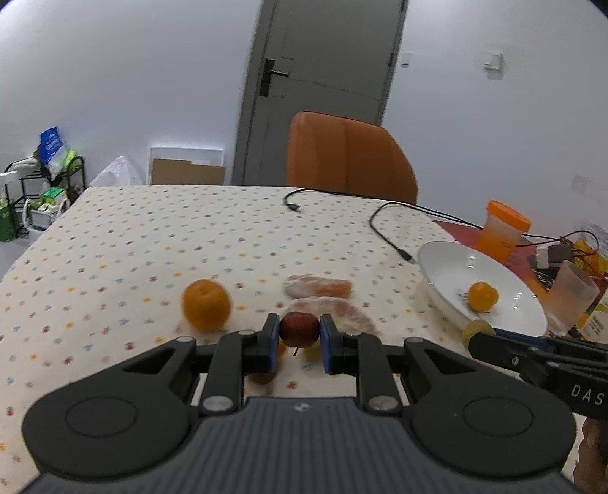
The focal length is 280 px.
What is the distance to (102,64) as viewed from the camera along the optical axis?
3.440 ft

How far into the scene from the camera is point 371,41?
1354mm

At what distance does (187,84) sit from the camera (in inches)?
51.11

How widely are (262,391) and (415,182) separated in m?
0.80

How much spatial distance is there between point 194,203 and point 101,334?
0.28 metres

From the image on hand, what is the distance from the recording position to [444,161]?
1.17 m

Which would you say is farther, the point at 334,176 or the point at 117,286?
the point at 334,176

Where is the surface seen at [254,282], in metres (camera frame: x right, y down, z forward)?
(-0.049, 0.029, 0.289)

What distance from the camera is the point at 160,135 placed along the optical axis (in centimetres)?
141.2

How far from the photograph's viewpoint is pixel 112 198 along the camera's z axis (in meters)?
0.39

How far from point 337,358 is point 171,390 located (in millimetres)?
59

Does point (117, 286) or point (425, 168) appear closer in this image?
point (117, 286)

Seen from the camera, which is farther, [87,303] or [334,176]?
[334,176]

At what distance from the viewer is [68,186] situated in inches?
47.58

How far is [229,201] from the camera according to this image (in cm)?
45.0

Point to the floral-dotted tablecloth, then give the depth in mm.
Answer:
[133,247], 293 mm

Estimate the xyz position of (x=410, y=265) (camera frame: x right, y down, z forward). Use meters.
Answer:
(0.155, 0.017, 0.382)

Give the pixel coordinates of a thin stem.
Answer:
(296,351)

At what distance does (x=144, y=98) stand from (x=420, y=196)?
5.345 ft
